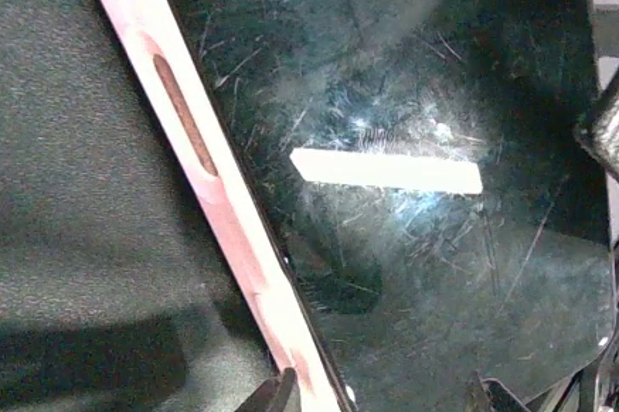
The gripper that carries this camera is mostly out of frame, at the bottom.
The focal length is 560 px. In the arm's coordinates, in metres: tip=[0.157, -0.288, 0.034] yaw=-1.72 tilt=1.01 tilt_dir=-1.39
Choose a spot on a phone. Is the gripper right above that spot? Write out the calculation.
Phone: at (359, 50)
Where the gripper would land: (370, 405)
Error right in the image: about -0.003 m
Error up in the image: about 0.059 m
Image right, in the arm's axes = (cos(yaw), sin(yaw)) = (cos(-1.72), sin(-1.72)) = (-0.149, -0.989)
Image up, in the arm's axes = (-sin(yaw), cos(yaw)) = (0.989, -0.149)
Move = error right * image right + error up * image up = -0.003 * (-0.149, -0.989) + 0.059 * (0.989, -0.149) = (0.059, -0.006) m
Target = tip + move = (0.157, -0.288) + (0.059, -0.006) = (0.216, -0.294) m
Length of the move = sqrt(0.059^2 + (-0.006)^2) = 0.059 m
Lined up (within 0.02 m)? 0.059 >= 0.02, so no
